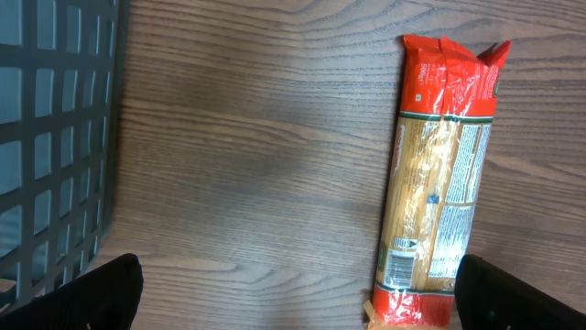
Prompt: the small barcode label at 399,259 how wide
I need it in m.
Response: 0.027 metres

